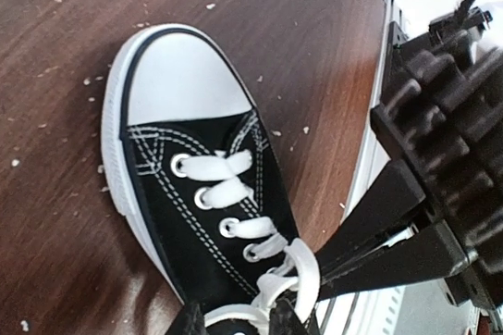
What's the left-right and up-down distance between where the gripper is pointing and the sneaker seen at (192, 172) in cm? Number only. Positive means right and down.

-1.8, -2.9

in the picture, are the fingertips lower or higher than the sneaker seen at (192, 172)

lower

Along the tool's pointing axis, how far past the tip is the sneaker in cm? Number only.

4.5

